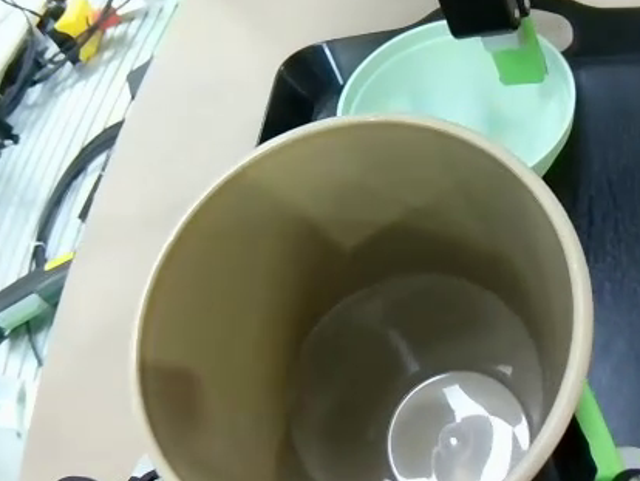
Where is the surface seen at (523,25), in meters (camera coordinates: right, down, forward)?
(0.084, -0.091, 0.212)

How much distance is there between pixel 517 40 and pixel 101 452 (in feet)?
1.014

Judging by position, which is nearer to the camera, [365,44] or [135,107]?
[365,44]

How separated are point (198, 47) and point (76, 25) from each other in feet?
1.475

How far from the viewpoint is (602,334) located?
224 millimetres

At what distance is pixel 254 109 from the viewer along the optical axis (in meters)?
0.384

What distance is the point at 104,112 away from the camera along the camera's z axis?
28.05 inches

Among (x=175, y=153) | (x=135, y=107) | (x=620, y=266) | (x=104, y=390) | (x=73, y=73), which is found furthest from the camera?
(x=73, y=73)

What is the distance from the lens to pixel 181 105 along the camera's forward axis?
417 millimetres

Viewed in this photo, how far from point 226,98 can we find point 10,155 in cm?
54.8

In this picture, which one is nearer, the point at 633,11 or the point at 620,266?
the point at 620,266

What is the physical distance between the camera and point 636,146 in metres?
0.260

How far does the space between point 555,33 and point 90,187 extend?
1.796 feet

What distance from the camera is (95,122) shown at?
709 mm

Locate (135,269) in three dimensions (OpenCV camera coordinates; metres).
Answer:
(-0.121, 0.019, 0.352)

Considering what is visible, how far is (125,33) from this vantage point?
2.628 feet

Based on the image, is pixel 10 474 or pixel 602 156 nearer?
pixel 602 156

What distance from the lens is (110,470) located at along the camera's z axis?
0.289 metres

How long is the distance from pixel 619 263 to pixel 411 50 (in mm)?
150

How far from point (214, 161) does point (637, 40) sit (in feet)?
0.929

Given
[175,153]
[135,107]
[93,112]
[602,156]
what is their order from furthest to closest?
[93,112], [135,107], [175,153], [602,156]

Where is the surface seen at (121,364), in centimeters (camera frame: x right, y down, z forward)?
(-12.2, 7.5, 32.2)

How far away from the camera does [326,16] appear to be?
16.07 inches
